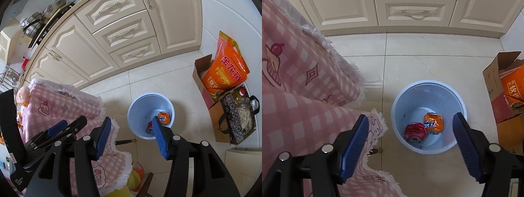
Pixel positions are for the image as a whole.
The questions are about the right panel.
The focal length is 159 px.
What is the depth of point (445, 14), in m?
0.792
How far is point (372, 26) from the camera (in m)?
0.875
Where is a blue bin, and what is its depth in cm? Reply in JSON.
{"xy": [450, 94], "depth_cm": 54.8}
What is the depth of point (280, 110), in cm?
8.0
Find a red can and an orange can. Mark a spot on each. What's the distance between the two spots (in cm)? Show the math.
Red can: pixel (415, 131), depth ≈ 66.7 cm
Orange can: pixel (433, 122), depth ≈ 69.4 cm
Difference in the image plane ≈ 9.0 cm
Depth difference = 69.4 - 66.7 = 2.7 cm
Distance = sqrt(difference in the image plane^2 + depth difference^2) = sqrt(9.0^2 + 2.7^2) = 9.4 cm
